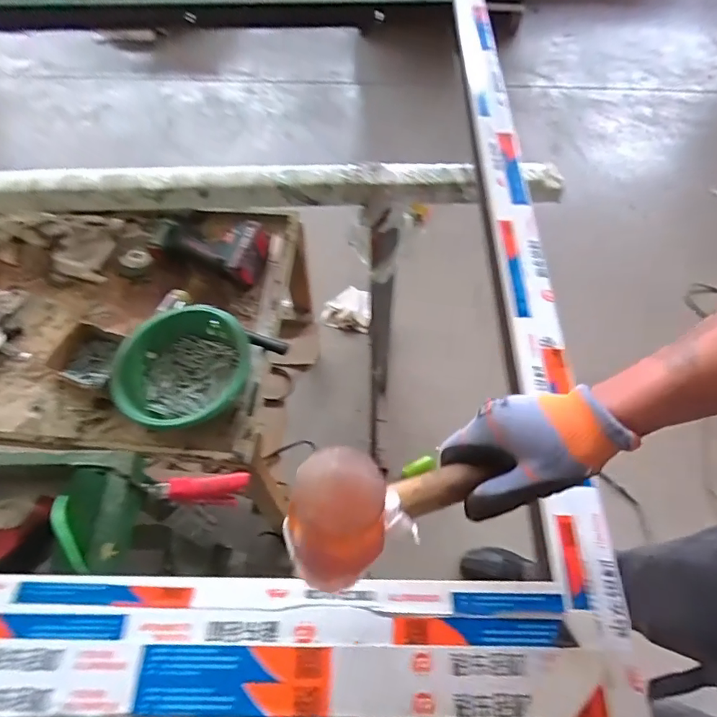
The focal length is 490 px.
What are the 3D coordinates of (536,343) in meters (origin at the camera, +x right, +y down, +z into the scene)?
(0.201, -0.017, 0.550)

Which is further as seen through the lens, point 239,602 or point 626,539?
point 626,539

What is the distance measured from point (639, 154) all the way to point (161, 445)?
8.147 feet

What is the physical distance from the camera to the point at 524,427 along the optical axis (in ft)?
1.163

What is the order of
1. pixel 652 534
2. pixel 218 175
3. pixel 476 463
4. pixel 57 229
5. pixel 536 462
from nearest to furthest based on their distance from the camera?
pixel 536 462 → pixel 476 463 → pixel 218 175 → pixel 57 229 → pixel 652 534

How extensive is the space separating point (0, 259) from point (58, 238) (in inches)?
5.67

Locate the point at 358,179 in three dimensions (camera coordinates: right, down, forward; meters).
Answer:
(-0.001, -0.289, 0.784)

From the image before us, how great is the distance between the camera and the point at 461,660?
1.290ft

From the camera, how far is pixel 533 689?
38.2cm

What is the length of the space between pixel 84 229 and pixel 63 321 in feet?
0.695

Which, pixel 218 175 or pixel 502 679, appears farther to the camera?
pixel 218 175

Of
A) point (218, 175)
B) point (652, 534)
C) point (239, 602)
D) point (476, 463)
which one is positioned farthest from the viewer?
point (652, 534)

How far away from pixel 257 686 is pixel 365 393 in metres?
1.130

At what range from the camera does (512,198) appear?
0.667 meters

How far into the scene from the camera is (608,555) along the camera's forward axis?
17.10 inches

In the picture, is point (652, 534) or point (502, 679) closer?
point (502, 679)

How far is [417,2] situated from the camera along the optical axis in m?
0.997

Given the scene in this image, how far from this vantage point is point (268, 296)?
92.5 centimetres

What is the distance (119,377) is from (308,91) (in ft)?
6.549

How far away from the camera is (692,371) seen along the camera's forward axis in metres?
0.348

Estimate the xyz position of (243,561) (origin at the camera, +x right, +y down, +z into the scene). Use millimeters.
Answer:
(-280, 492, 1182)

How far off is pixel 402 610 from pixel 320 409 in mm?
985

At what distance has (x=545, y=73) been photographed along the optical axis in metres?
2.422
